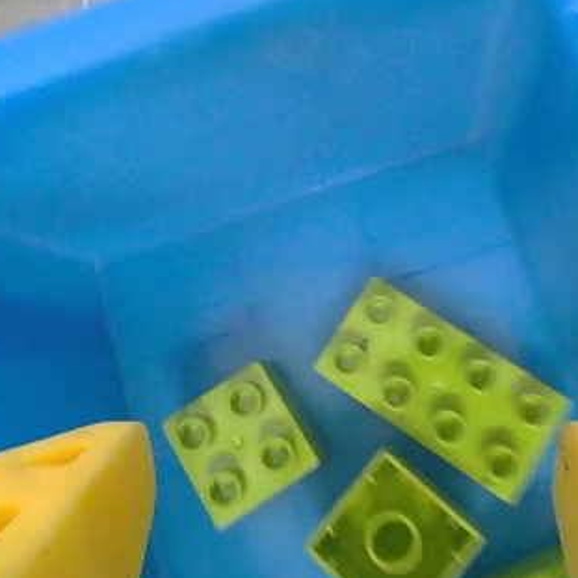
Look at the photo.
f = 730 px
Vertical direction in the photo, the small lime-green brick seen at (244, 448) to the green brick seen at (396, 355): up.
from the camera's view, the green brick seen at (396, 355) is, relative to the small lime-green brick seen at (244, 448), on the right.
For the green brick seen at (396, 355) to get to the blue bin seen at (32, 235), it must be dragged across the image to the left.
